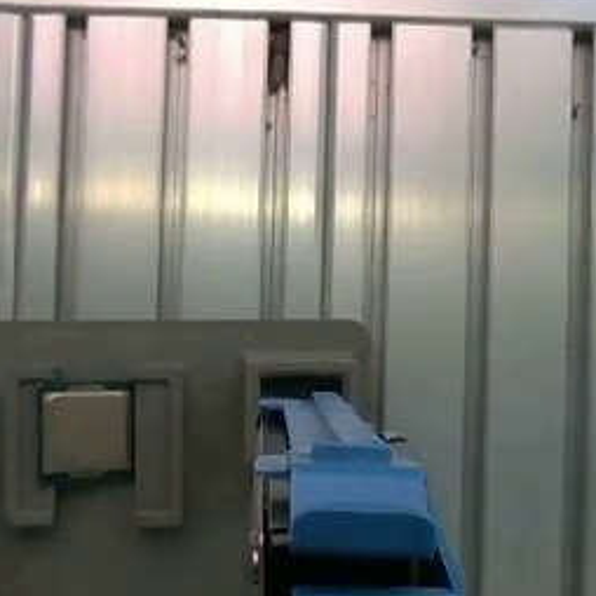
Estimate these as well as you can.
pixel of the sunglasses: sunglasses not visible
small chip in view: yes
